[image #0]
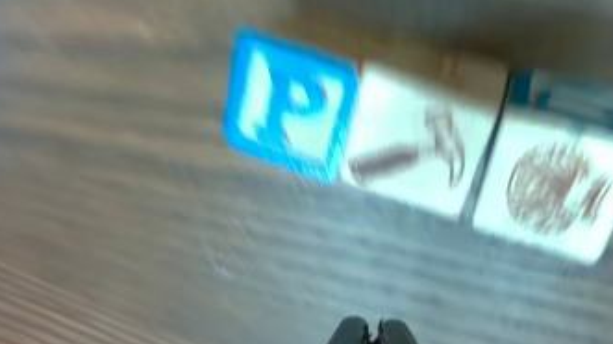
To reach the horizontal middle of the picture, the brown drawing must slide left.
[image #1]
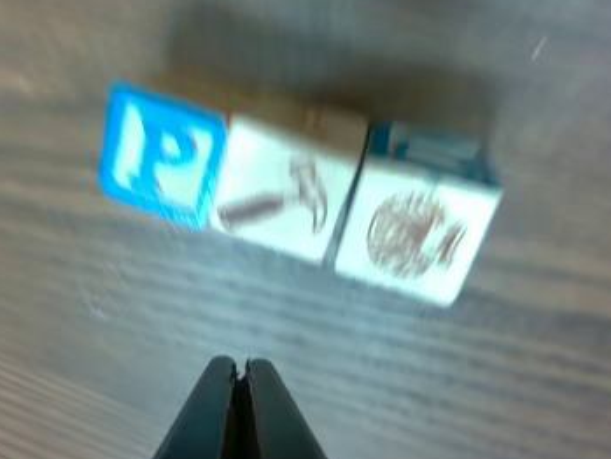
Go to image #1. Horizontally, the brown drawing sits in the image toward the right.
